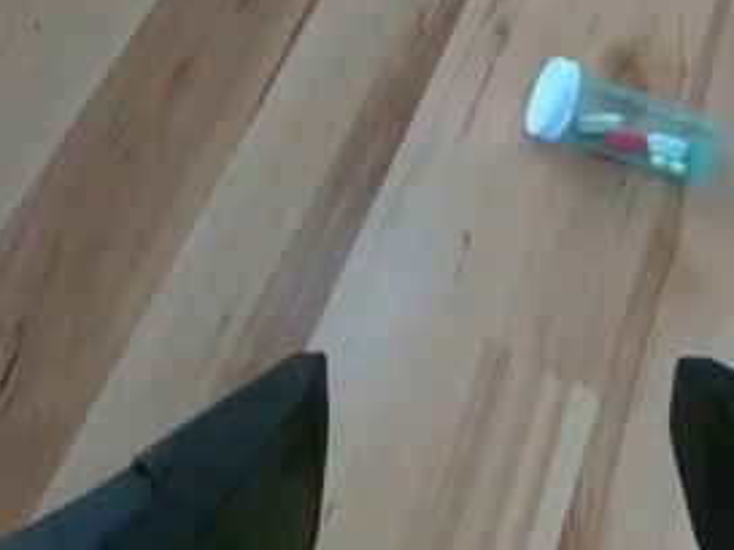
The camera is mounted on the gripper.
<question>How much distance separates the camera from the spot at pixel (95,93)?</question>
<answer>Depth: 261 millimetres.</answer>
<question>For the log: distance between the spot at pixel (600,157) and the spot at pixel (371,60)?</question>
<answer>Looks like 84 millimetres.</answer>
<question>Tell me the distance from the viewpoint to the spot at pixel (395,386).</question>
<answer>Approximately 252 millimetres.</answer>
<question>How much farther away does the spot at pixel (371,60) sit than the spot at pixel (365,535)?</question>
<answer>Around 46 millimetres deeper.</answer>
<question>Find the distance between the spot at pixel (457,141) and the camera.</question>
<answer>Looks like 282 millimetres.</answer>
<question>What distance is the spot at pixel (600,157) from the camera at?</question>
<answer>291 millimetres.</answer>
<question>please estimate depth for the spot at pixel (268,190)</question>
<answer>Its depth is about 263 millimetres.</answer>
